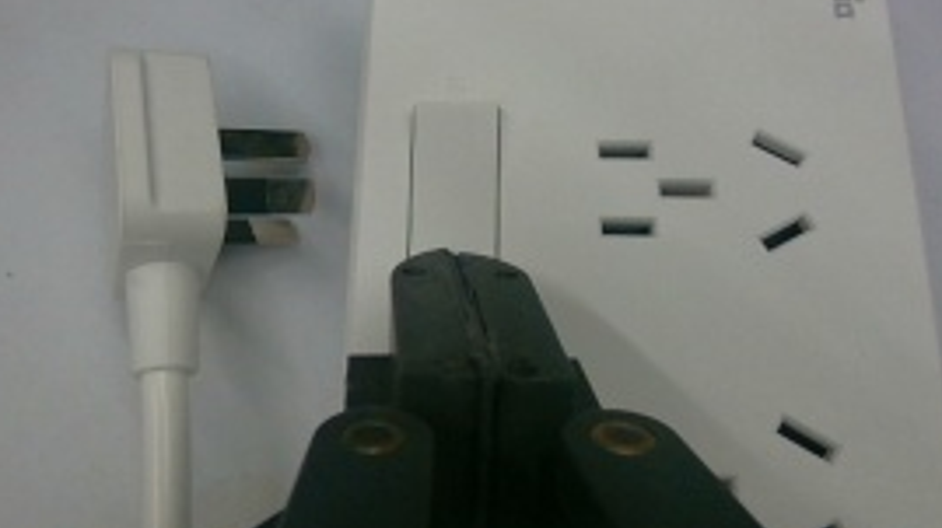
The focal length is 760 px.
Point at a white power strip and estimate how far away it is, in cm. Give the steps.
Location: (698, 82)
Edges: (353, 256), (924, 244)
Apparent span = sqrt((924 - 353)^2 + (256 - 244)^2) = 571 px
Physical span ≈ 8.3 cm
Distance from the camera = focal length * physical span / apparent span = 760 * 8.3 / 571 = 11.0 cm
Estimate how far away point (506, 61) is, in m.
0.124
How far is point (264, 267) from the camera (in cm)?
14.3
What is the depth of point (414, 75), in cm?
12.5
